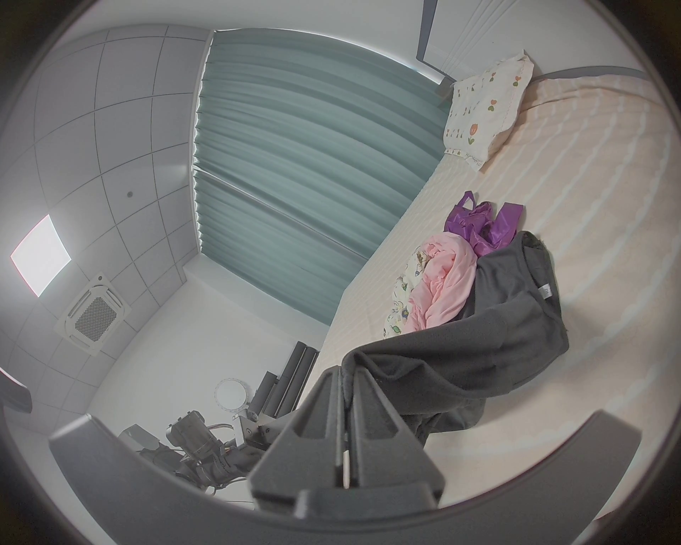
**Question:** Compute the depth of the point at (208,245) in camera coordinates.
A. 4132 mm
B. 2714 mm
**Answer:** B

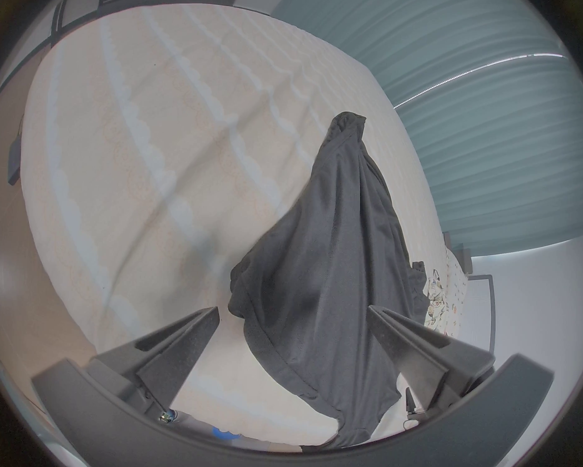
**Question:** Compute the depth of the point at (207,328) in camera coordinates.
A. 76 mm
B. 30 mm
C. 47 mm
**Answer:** A

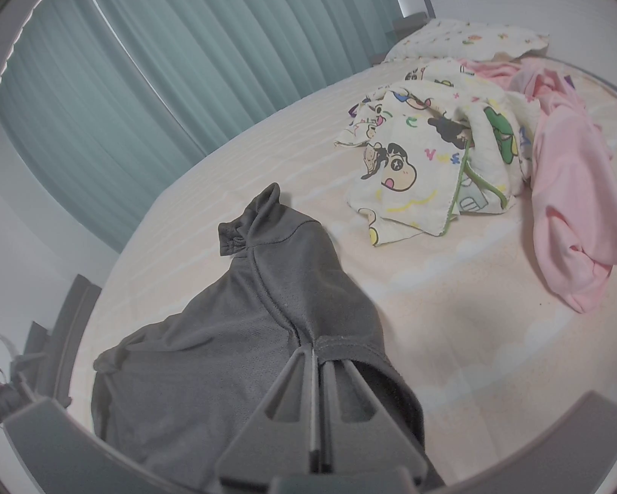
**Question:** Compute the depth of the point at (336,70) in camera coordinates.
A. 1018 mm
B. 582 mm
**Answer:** A

